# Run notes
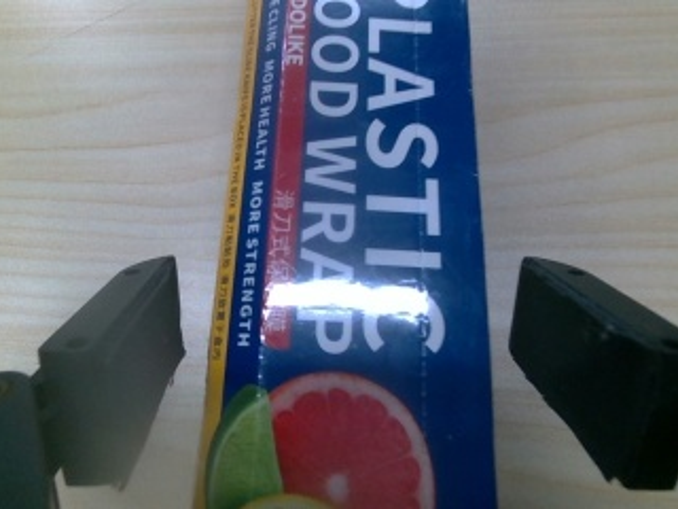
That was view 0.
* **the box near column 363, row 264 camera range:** 8.4cm
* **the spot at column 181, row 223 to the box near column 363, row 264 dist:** 8.3cm
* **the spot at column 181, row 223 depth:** 14.5cm
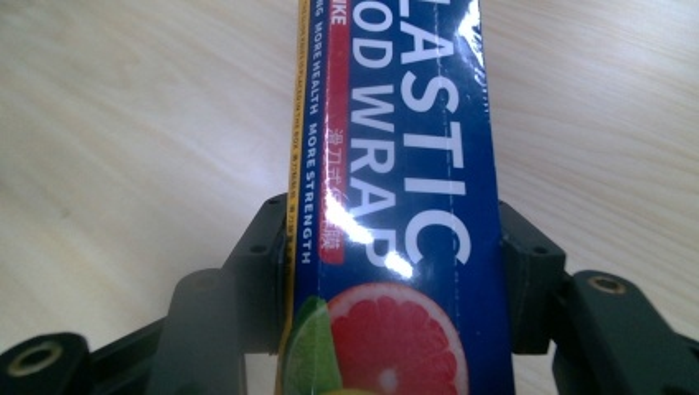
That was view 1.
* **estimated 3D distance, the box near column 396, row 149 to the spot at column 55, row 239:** 24.0cm
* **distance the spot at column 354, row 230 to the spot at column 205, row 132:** 19.9cm
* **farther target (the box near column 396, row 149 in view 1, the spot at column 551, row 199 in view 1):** The spot at column 551, row 199 in view 1
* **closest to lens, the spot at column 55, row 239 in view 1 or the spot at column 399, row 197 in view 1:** The spot at column 399, row 197 in view 1
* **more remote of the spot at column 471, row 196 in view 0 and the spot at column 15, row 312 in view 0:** The spot at column 15, row 312 in view 0
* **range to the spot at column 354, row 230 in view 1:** 6.3cm
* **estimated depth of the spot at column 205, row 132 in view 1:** 23.1cm
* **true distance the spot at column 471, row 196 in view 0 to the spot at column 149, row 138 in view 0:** 11.5cm
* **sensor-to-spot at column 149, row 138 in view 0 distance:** 15.4cm
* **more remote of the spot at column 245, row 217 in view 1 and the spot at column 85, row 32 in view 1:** The spot at column 85, row 32 in view 1
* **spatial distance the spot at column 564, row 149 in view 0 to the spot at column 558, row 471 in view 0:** 9.4cm
